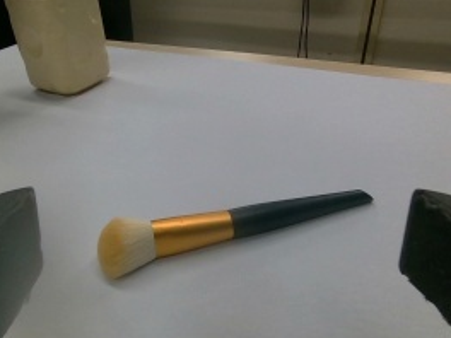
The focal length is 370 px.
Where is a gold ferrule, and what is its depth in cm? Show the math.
Location: (185, 233)
Endpoints: (155, 239), (231, 226)
Size in pixels = √((231 - 155)² + (239 - 226)²) = 77 px
True size ≈ 4.4 cm
Distance = focal length × true size / size in pixels = 370 × 4.4 / 77 = 21.1 cm
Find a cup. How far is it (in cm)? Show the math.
Location: (57, 21)
Endpoints: (18, 48), (104, 30)
Size in pixels = √((104 - 18)² + (48 - 30)²) = 88 px
True size ≈ 9.9 cm
Distance = focal length × true size / size in pixels = 370 × 9.9 / 88 = 41.6 cm
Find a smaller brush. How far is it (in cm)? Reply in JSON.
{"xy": [137, 241], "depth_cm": 19.9}
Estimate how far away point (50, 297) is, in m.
0.197
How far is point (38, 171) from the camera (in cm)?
30.2
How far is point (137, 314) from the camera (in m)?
0.184
